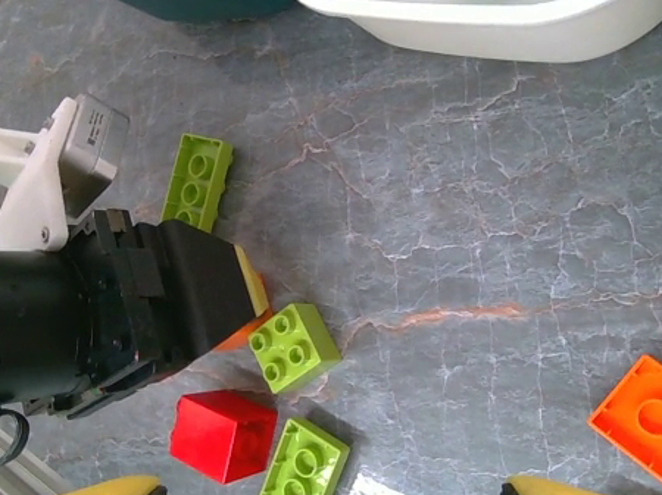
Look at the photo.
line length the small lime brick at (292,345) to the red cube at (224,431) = 5.2 cm
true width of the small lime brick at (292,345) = 3.6 cm
